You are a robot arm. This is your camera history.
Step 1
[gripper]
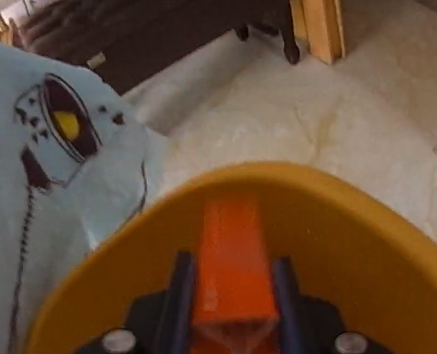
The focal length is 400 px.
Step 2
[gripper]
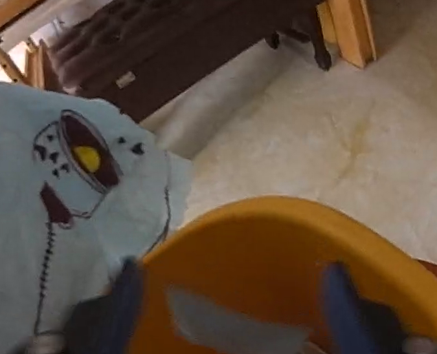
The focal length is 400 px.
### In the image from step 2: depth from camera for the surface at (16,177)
Around 10.8 inches.

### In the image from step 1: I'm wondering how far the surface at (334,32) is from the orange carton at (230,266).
My estimate is 50.7 inches.

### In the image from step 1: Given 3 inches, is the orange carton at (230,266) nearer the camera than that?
no

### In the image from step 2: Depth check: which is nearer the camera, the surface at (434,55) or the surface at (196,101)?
It looks like the surface at (434,55) is nearer.

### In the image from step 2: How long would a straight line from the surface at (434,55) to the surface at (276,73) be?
22.7 inches or so.

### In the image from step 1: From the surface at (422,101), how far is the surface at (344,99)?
Just about 9.9 inches.

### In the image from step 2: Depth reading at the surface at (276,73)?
55.5 inches from the camera.

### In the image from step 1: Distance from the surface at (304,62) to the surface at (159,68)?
The distance is about 22.4 inches.

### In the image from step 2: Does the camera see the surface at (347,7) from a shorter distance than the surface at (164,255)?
no

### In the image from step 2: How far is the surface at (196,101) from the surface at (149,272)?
Around 50.0 inches, point to point.

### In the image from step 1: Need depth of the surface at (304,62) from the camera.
The surface at (304,62) sits about 53.3 inches away.

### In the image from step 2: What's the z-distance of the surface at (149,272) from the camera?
That's 9.5 inches.

